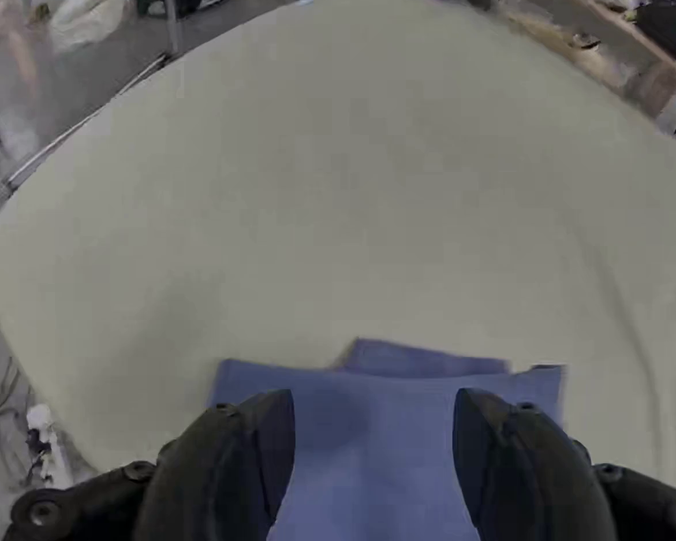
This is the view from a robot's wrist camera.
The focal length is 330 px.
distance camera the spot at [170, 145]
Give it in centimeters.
roughly 29.1 centimeters
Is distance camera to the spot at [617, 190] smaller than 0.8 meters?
yes
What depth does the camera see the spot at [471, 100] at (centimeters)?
roughly 38.2 centimeters
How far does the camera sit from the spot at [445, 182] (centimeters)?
roughly 30.3 centimeters
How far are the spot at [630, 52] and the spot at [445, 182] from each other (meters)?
roughly 1.104 meters
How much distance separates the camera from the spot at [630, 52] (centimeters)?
roughly 61.9 centimeters
